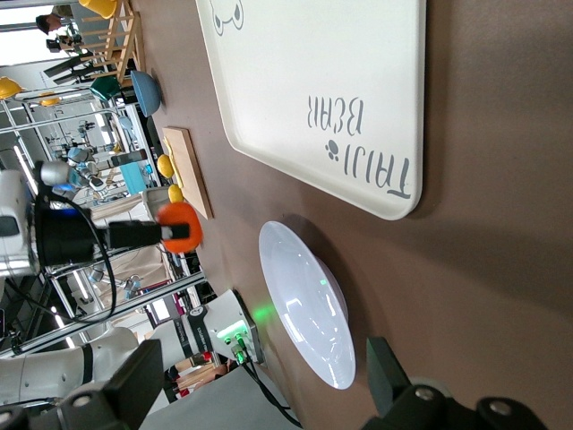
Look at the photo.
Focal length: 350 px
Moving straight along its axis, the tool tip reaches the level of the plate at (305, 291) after 29.9 cm.
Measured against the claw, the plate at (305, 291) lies right.
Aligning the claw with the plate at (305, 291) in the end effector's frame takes 3.7 cm to the right and 7.7 cm down.
